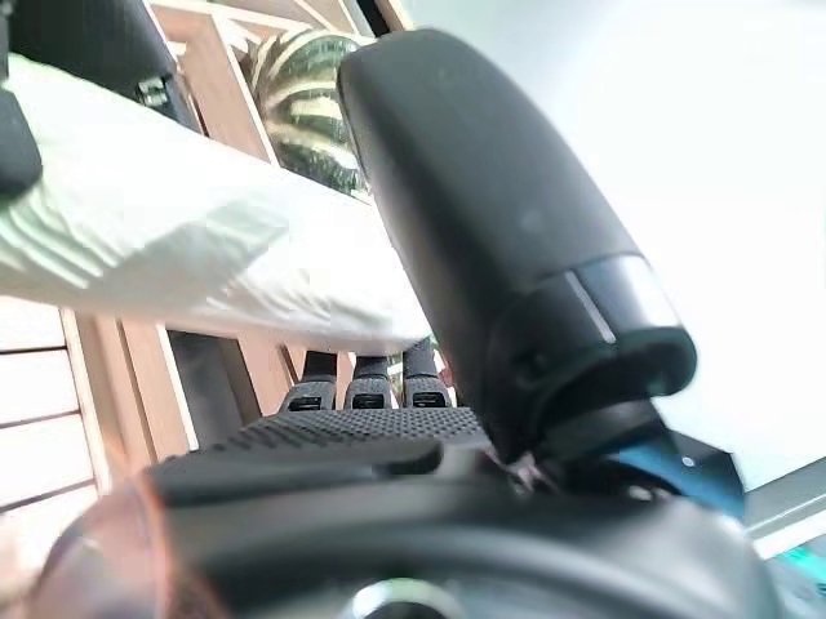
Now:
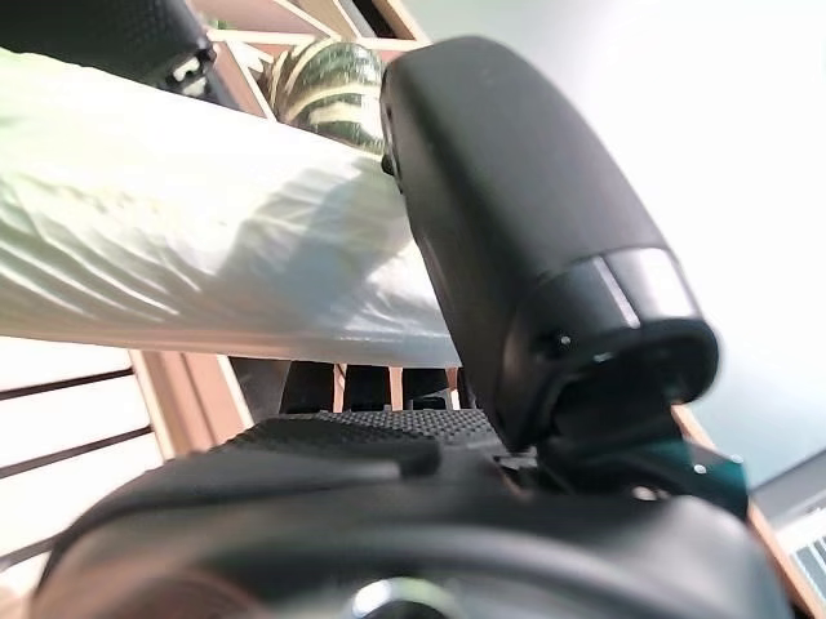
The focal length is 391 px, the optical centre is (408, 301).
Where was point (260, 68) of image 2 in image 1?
[244, 49]
